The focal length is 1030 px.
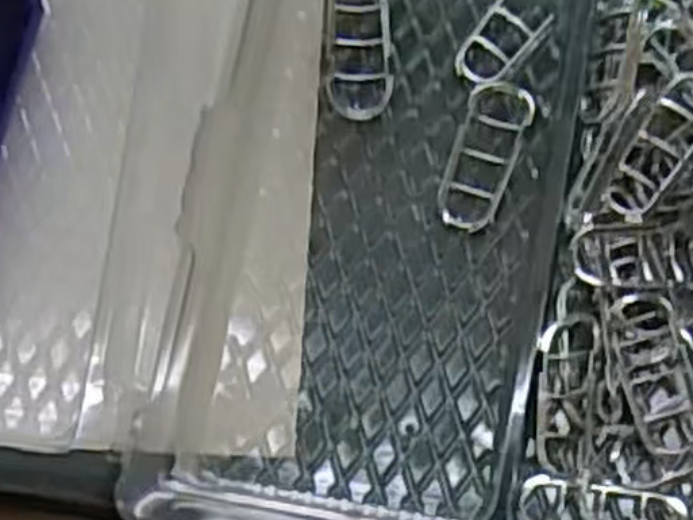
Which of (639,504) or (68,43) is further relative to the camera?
(68,43)

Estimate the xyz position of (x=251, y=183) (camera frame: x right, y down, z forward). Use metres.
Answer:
(-0.032, -0.026, 0.360)

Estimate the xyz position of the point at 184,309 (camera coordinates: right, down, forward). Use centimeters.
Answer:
(-5.4, 1.7, 34.9)

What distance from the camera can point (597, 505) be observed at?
32.0 centimetres

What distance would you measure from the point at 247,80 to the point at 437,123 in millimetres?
67

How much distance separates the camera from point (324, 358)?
1.140 feet

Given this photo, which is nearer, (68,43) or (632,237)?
(632,237)

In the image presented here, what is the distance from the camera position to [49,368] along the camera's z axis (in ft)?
1.181

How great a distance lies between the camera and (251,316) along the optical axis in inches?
13.81

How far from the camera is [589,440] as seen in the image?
0.326 meters

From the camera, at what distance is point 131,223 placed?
1.154 feet

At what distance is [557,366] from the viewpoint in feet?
1.089

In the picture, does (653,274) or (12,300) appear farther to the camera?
(12,300)

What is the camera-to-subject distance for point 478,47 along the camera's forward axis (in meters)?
0.363

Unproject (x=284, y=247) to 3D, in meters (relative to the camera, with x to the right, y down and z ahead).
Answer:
(-0.021, -0.004, 0.358)

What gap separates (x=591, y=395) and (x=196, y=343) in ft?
0.431

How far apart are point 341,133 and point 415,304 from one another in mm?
66

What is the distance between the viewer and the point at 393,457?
335 mm

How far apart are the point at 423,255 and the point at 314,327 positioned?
0.044 metres

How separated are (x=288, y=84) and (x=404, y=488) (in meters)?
0.145
